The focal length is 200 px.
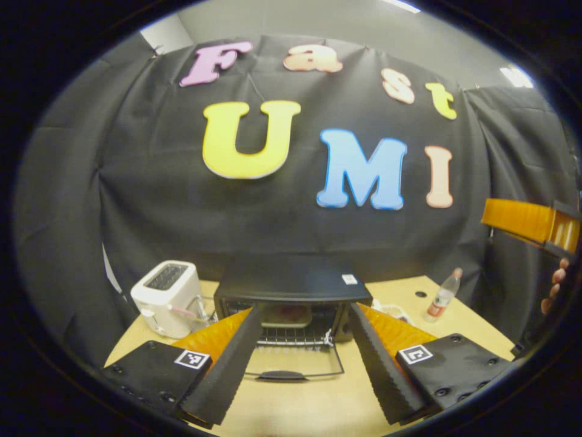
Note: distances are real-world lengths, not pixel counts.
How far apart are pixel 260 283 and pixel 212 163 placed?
18.69 inches

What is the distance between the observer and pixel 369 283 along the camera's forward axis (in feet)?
2.473

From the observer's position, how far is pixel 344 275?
48.1cm

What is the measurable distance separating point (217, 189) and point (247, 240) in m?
0.231

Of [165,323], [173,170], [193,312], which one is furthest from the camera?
[173,170]

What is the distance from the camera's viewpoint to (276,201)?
0.660 m

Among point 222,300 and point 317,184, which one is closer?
point 222,300

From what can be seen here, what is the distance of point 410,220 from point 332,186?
38.5cm

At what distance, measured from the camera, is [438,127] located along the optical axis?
0.656 m

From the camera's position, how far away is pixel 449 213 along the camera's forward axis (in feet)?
2.334

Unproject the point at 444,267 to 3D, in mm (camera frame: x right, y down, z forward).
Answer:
(835, 302, 778)

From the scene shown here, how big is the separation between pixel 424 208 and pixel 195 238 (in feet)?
3.119

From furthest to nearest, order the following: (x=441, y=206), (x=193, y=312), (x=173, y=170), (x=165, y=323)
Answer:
(x=441, y=206) → (x=173, y=170) → (x=193, y=312) → (x=165, y=323)

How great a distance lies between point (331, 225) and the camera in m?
0.692

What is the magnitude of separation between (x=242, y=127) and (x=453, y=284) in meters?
0.915

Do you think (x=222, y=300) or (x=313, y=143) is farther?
(x=313, y=143)

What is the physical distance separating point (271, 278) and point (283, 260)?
0.117 metres

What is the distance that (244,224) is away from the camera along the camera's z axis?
66.7cm

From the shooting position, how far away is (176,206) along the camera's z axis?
631 millimetres

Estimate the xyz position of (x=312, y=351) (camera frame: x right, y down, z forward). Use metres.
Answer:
(0.051, 0.388, 0.386)

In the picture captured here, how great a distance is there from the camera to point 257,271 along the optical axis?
0.491 metres

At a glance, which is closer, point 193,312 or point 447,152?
point 193,312

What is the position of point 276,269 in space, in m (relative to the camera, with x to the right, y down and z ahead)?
(-0.041, 0.158, 0.508)
